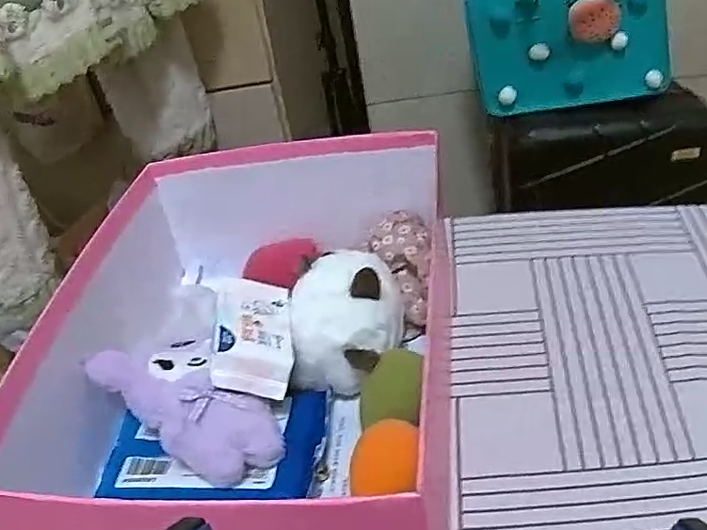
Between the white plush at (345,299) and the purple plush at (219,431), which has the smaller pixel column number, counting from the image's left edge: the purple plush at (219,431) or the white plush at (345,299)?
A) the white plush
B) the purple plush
B)

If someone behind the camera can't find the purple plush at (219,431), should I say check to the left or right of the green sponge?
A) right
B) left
B)

